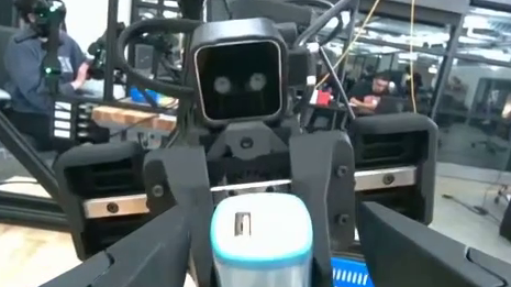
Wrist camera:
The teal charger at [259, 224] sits 7 mm from the gripper's fingertips.
